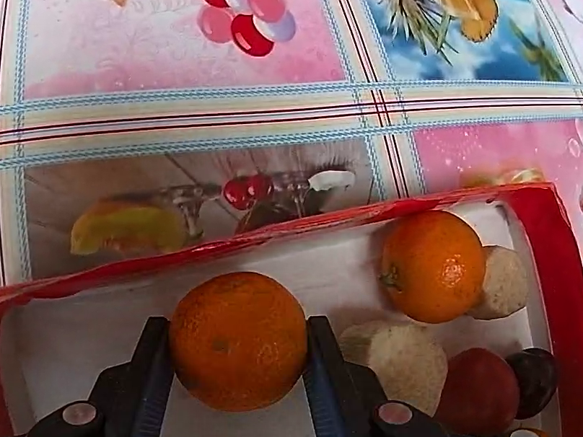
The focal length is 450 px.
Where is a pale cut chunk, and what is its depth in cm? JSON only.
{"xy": [504, 283], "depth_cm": 12.9}
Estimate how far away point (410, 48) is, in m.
0.178
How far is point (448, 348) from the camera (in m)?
0.145
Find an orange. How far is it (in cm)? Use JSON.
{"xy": [236, 328], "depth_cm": 10.1}
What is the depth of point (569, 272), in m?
0.138
